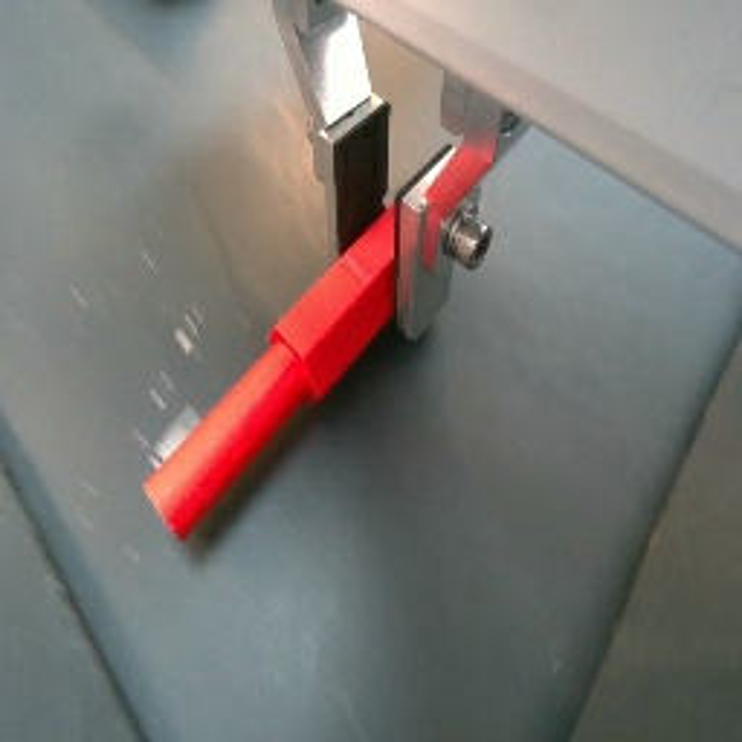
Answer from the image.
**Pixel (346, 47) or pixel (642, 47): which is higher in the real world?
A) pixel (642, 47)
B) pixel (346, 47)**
A

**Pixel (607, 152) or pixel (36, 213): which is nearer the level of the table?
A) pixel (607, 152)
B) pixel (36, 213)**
B

